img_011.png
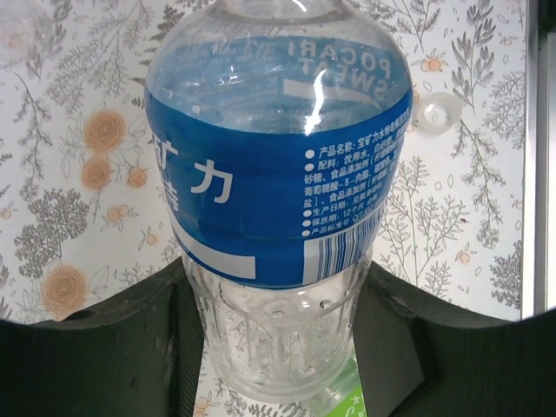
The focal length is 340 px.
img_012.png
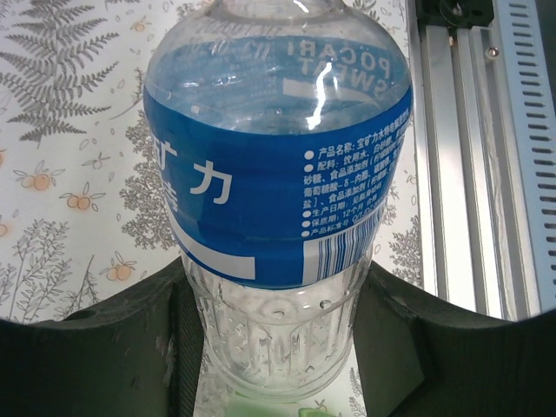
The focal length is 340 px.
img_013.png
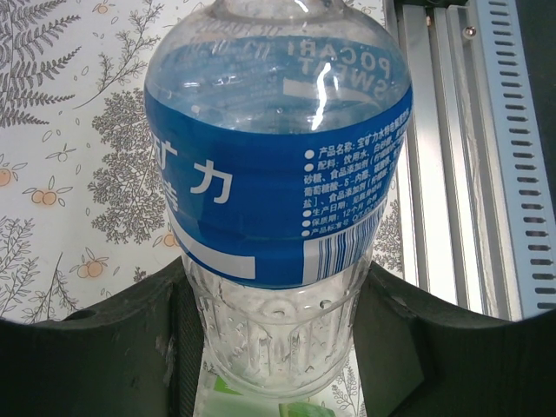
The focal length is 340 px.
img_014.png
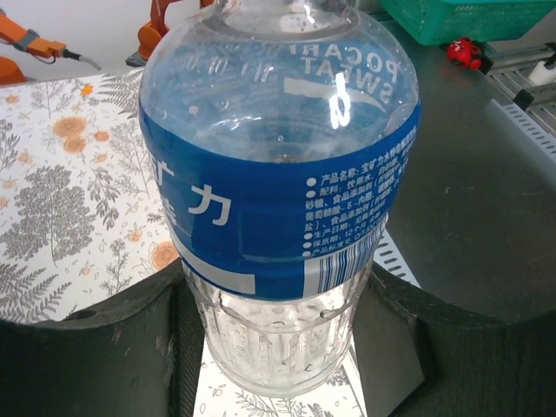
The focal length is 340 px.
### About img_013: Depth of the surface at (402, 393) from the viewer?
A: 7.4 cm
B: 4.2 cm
A: 7.4 cm

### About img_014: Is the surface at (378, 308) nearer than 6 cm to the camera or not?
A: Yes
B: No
B: No

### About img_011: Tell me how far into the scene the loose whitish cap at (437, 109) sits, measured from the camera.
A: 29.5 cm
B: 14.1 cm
A: 29.5 cm

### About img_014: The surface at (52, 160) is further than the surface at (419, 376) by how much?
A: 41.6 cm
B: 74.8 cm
A: 41.6 cm

